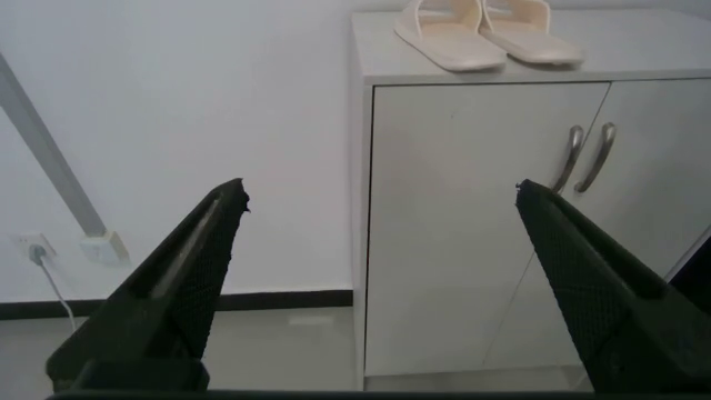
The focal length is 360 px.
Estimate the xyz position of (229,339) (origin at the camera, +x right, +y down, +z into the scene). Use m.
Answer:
(-0.284, 0.309, 0.823)

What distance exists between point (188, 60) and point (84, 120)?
20.1 cm

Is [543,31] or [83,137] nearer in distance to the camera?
[543,31]

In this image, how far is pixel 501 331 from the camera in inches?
24.02

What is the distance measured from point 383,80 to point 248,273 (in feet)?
2.013

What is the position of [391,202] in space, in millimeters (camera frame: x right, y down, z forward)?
(40, -1, 396)

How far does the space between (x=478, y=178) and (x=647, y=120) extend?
176 mm

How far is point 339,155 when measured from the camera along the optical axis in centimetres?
63.9

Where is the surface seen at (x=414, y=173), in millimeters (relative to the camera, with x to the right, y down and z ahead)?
(62, -31, 375)

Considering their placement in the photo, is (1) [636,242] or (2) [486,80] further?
(1) [636,242]

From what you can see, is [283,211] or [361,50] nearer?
[361,50]

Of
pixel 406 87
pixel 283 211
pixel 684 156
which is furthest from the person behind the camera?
pixel 283 211

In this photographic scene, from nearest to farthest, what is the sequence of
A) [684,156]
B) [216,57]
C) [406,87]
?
[406,87] → [684,156] → [216,57]

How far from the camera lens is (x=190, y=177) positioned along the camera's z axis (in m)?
0.644

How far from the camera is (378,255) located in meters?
0.448

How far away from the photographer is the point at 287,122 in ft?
1.956

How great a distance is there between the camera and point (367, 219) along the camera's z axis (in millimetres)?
407

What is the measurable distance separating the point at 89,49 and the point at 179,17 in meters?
0.140

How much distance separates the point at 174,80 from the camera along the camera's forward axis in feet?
1.784

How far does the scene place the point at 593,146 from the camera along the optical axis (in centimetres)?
37.6

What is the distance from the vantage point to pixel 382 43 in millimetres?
379

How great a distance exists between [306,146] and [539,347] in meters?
0.557

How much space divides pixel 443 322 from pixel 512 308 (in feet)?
0.353
